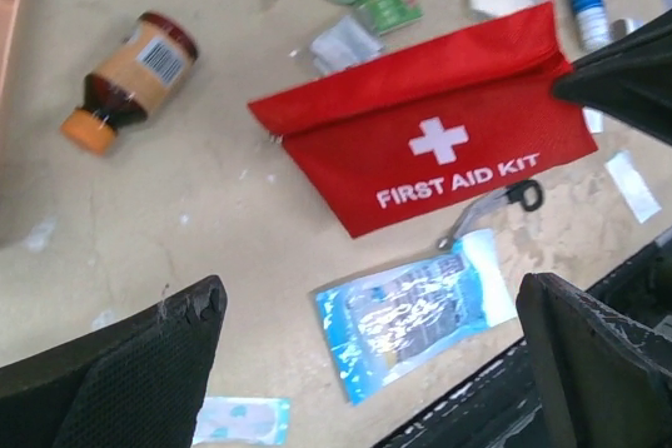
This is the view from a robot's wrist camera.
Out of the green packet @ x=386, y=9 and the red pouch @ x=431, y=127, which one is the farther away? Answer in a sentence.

It's the green packet.

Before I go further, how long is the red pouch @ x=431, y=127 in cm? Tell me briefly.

around 16.7 cm

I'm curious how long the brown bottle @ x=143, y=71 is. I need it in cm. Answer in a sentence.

I make the brown bottle @ x=143, y=71 about 10.0 cm.

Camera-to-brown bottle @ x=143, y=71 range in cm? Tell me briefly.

Roughly 34.3 cm.

